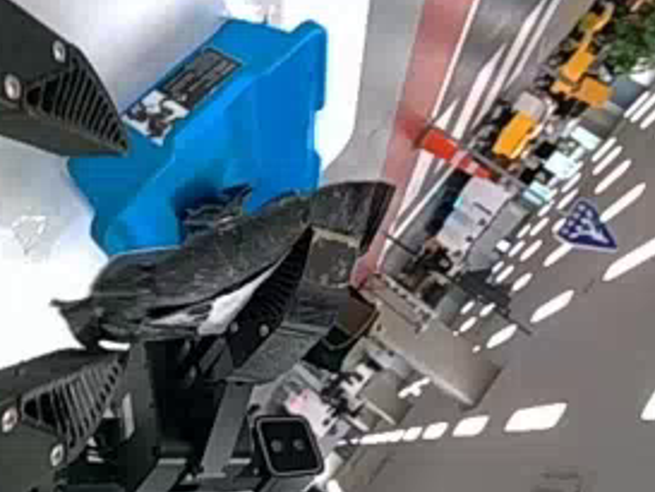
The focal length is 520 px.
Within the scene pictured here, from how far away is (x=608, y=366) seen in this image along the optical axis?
14.943 ft

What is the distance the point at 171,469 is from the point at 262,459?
0.11m

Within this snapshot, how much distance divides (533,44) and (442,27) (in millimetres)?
3985

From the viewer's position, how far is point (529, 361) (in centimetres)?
619.9

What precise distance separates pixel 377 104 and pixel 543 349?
3.97 m

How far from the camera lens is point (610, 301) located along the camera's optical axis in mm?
5466

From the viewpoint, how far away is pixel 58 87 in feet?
0.44

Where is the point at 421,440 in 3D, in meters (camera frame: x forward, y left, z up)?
(7.281, -1.294, -2.720)

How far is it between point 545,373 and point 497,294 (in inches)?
120.41

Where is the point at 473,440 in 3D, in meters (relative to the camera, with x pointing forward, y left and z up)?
(5.965, -1.657, -2.220)

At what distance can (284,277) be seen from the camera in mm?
207

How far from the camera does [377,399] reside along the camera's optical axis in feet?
25.07

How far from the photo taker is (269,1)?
446mm

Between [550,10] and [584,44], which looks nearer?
[550,10]

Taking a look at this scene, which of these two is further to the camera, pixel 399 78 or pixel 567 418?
pixel 567 418

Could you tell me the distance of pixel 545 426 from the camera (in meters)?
4.75

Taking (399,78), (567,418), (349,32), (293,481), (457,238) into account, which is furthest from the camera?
(457,238)
